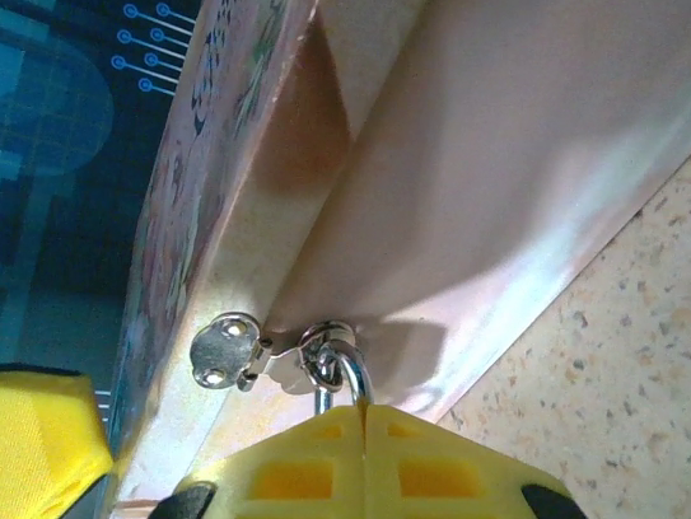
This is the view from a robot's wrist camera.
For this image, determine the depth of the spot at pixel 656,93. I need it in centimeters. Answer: Around 8.2 centimeters.
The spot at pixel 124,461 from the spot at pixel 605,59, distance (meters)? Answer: Around 0.154 meters.
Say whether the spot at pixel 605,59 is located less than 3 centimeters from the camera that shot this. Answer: No.
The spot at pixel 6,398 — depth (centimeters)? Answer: Around 15.3 centimeters.
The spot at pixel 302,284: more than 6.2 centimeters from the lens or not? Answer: Yes.
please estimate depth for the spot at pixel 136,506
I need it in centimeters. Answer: Around 15.5 centimeters.
